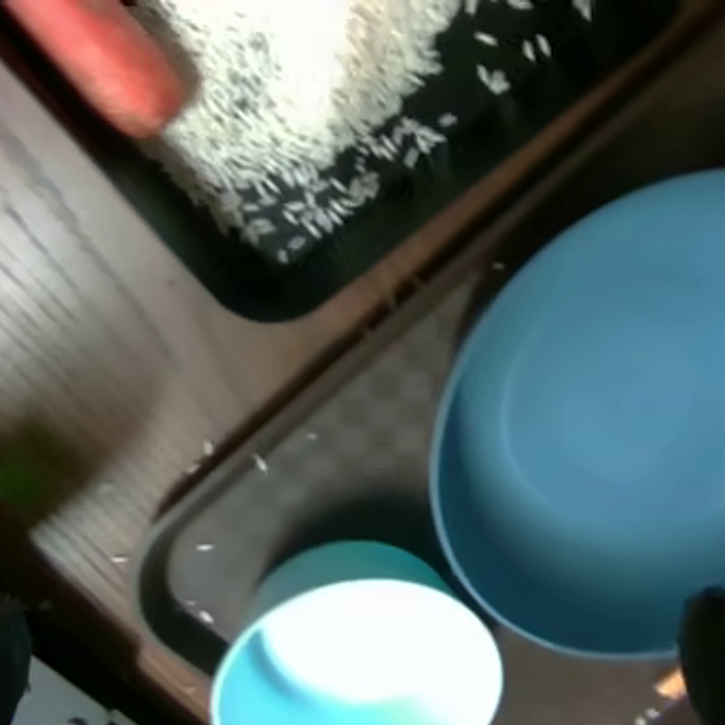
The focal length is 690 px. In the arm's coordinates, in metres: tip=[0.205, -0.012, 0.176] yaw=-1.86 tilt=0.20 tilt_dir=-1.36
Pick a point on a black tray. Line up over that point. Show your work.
Black tray: at (306, 268)
Spot straight below the gripper: (272, 309)
Offset right in the image ≈ 0.014 m
Offset up in the image ≈ 0.013 m
Image right, in the arm's axes = (cos(yaw), sin(yaw)) = (cos(-1.86), sin(-1.86)) = (-0.285, -0.958)
Image up, in the arm's axes = (-sin(yaw), cos(yaw)) = (0.958, -0.285)
Move = offset right * image right + offset up * image up = 0.014 * (-0.285, -0.958) + 0.013 * (0.958, -0.285) = (0.008, -0.017) m
New position = tip + move = (0.205, -0.012) + (0.008, -0.017) = (0.213, -0.029) m
Length of the move = sqrt(0.008^2 + (-0.017)^2) = 0.019 m
Lined up to begin with (within 0.02 m)? 0.019 < 0.02, so yes
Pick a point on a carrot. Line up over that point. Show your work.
Carrot: at (96, 51)
Spot straight below the gripper: (272, 309)
Offset right in the image ≈ -0.051 m
Offset up in the image ≈ 0.085 m
Image right, in the arm's axes = (cos(yaw), sin(yaw)) = (cos(-1.86), sin(-1.86)) = (-0.285, -0.958)
Image up, in the arm's axes = (-sin(yaw), cos(yaw)) = (0.958, -0.285)
Move = offset right * image right + offset up * image up = -0.051 * (-0.285, -0.958) + 0.085 * (0.958, -0.285) = (0.096, 0.025) m
New position = tip + move = (0.205, -0.012) + (0.096, 0.025) = (0.301, 0.013) m
Length of the move = sqrt(0.096^2 + 0.025^2) = 0.099 m
Lined up to begin with (within 0.02 m)? 0.099 >= 0.02, so no
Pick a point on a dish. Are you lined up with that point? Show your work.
Dish: at (690, 403)
Spot straight below the gripper: (272, 309)
Offset right in the image ≈ 0.185 m
Offset up in the image ≈ -0.050 m
Image right, in the arm's axes = (cos(yaw), sin(yaw)) = (cos(-1.86), sin(-1.86)) = (-0.285, -0.958)
Image up, in the arm's axes = (-sin(yaw), cos(yaw)) = (0.958, -0.285)
Move = offset right * image right + offset up * image up = 0.185 * (-0.285, -0.958) + (-0.050) * (0.958, -0.285) = (-0.101, -0.163) m
New position = tip + move = (0.205, -0.012) + (-0.101, -0.163) = (0.104, -0.175) m
Length of the move = sqrt((-0.101)^2 + (-0.163)^2) = 0.192 m
Lined up (within 0.02 m)? 0.192 >= 0.02, so no
